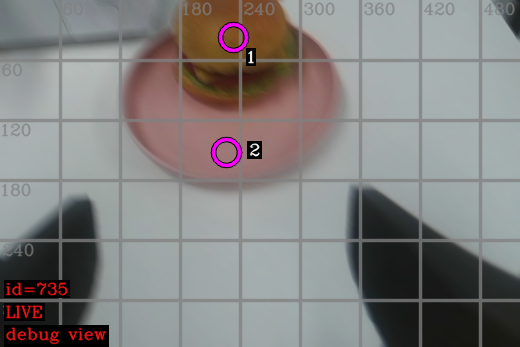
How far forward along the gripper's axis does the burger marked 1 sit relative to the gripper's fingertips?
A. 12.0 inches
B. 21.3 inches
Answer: A. 12.0 inches
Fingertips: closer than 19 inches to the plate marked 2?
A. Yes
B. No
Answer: A. Yes
